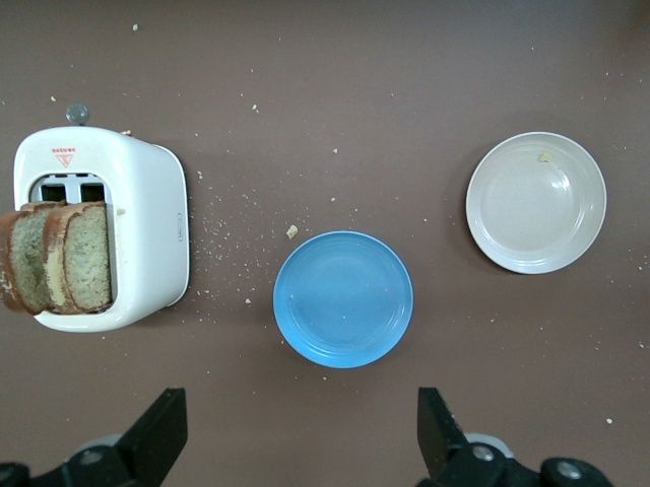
Would cropping away the right half of this picture keep the white toaster at pixel (x=75, y=164) in view? Yes
When the gripper slides sideways to push the bread slice at pixel (x=75, y=237), which side of the gripper trails, left or right, from the camera's view? Right
Which image half, left or right, should the arm drop a lid in so it shares a side with the white toaster at pixel (x=75, y=164)? Left
